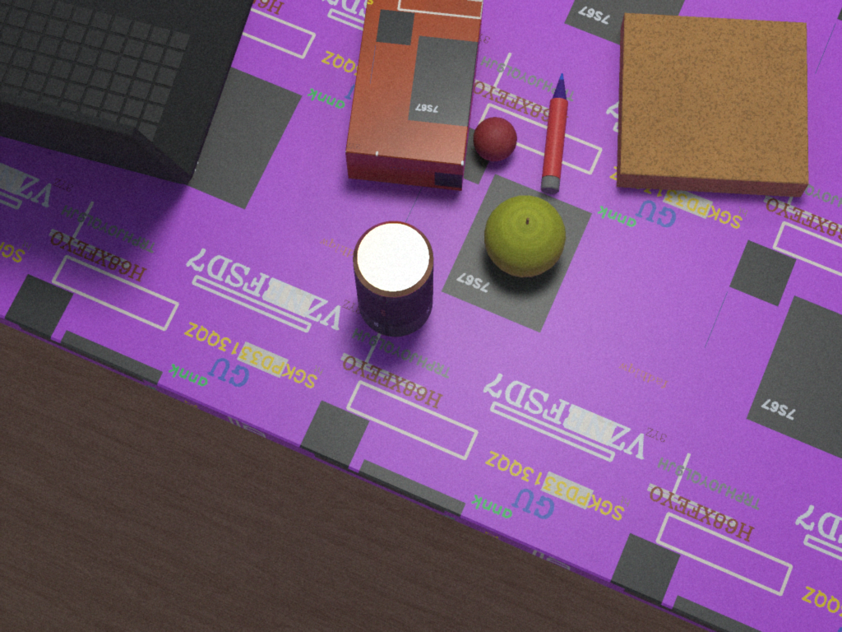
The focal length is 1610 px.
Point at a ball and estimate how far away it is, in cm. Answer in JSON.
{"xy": [495, 139], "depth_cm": 143.0}
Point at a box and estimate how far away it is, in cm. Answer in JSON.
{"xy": [713, 105], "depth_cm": 144.5}
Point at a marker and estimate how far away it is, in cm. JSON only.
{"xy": [555, 140], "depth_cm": 145.3}
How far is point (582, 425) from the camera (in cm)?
139.2
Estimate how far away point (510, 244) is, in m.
1.38
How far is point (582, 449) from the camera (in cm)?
138.6
